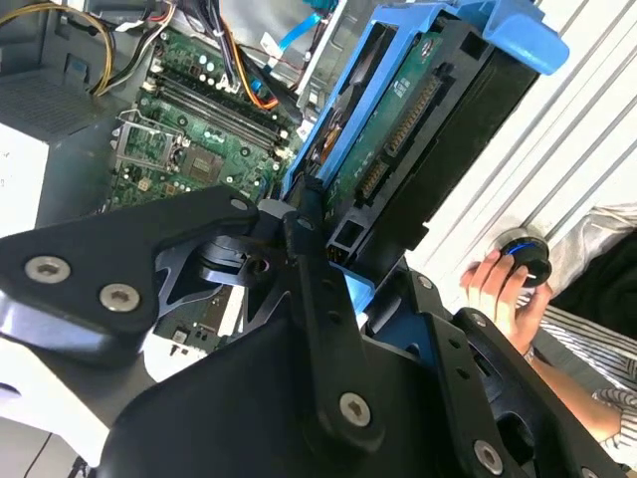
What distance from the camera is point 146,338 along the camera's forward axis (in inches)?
2.72

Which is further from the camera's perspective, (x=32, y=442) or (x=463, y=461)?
(x=32, y=442)

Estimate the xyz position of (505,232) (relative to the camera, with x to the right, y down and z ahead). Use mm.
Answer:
(244, -5, 510)

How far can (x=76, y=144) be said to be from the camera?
34.8 centimetres

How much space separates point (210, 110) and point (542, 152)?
382mm

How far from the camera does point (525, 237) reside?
0.494m

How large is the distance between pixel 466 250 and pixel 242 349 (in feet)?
1.639

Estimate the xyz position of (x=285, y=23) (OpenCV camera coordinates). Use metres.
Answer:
(-0.033, -0.217, 0.399)

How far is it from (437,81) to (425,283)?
63mm

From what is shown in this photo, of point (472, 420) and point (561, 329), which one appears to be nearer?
point (472, 420)

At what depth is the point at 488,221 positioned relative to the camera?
505 mm

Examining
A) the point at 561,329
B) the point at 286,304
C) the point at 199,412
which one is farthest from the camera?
the point at 561,329

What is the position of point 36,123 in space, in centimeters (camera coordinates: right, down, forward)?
(-22.9, -9.2, 31.8)

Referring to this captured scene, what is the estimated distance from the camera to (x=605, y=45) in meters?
0.400

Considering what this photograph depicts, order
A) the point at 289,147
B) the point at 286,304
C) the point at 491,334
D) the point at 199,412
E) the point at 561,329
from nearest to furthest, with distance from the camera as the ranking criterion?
the point at 199,412
the point at 286,304
the point at 491,334
the point at 289,147
the point at 561,329

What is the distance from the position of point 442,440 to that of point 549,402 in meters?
0.040

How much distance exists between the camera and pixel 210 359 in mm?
72

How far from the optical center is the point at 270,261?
0.114 meters

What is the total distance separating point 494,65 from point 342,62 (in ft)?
1.111

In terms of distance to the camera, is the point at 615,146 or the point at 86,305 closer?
the point at 86,305

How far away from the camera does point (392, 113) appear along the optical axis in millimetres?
118

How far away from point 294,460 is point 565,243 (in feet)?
2.708

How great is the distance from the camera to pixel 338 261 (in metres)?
0.131
